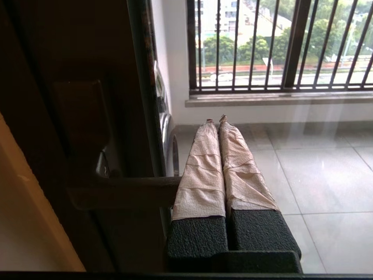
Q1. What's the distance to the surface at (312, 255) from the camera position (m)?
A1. 1.297

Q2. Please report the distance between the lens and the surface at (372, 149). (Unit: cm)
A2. 195.3

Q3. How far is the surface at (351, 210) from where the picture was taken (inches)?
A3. 59.3

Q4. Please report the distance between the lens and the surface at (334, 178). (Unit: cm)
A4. 174.5

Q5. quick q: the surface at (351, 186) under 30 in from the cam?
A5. No.

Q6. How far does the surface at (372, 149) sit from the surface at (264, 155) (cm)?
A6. 86.1

